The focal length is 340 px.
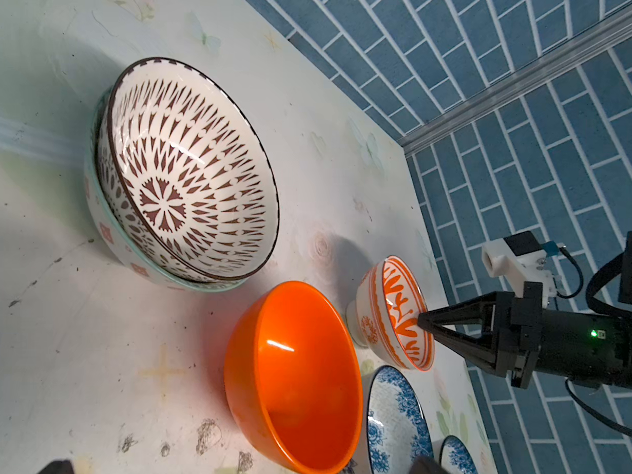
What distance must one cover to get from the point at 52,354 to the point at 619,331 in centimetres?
42.0

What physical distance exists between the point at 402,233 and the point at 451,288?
0.216 meters

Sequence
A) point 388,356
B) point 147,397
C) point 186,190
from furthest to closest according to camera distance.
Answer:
1. point 388,356
2. point 186,190
3. point 147,397

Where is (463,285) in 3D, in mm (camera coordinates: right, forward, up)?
(290, 787, -99)

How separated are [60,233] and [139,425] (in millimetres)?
108

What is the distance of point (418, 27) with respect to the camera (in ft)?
2.047

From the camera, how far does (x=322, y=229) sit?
41.7cm

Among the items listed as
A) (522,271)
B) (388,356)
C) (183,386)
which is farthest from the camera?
(522,271)

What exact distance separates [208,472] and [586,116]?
0.812 metres

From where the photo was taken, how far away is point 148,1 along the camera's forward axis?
0.291 meters

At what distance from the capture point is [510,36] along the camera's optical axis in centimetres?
70.7

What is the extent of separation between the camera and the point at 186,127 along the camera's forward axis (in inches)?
8.28

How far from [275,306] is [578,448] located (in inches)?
26.40

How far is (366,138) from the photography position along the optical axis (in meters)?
0.671

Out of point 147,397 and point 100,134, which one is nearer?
point 100,134

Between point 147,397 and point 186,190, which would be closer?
point 147,397

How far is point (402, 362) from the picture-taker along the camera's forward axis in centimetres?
34.2

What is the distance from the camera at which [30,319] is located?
139 mm

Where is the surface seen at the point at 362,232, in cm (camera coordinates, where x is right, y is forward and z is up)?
(5.8, 51.1, 0.3)

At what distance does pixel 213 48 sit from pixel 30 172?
248 millimetres

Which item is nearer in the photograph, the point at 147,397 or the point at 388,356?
the point at 147,397

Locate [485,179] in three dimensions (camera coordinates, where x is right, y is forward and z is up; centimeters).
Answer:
(32.5, 79.8, 10.2)

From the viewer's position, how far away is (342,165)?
0.536 m
